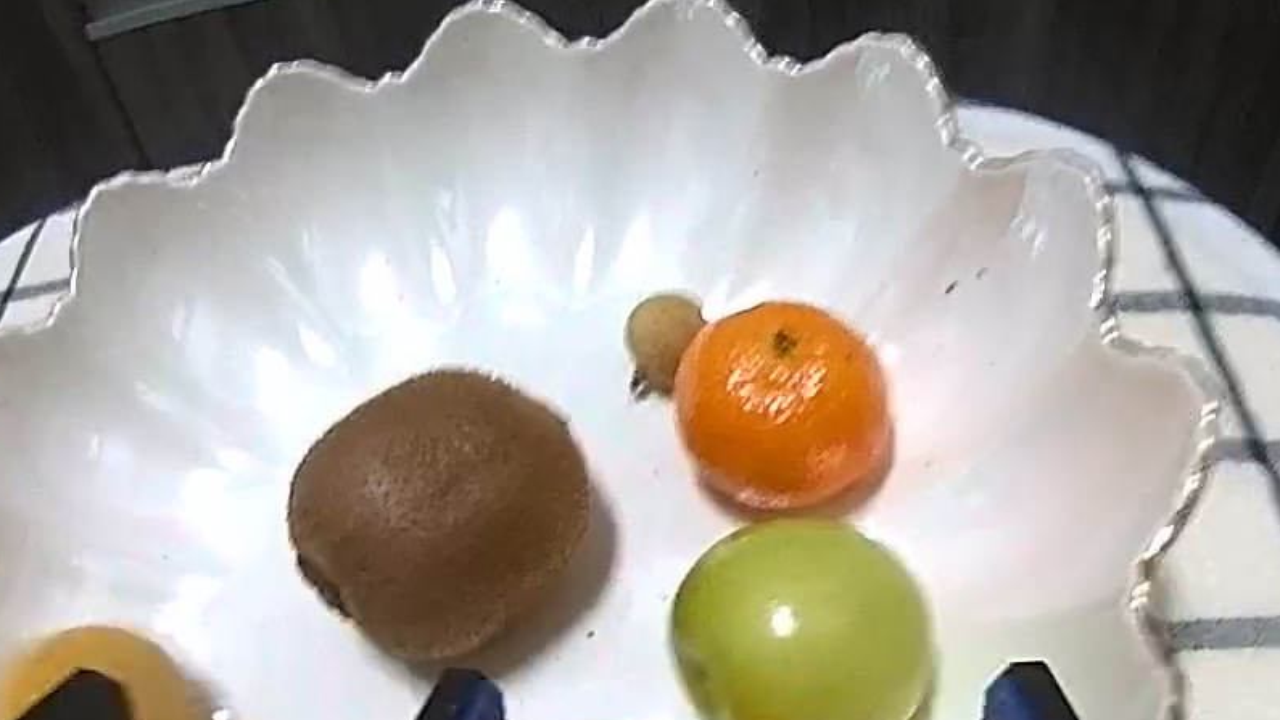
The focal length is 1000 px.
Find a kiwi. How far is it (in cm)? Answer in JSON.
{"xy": [445, 503], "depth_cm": 18.5}
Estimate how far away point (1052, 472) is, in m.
0.195
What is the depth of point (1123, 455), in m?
0.177
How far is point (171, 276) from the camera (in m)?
0.247
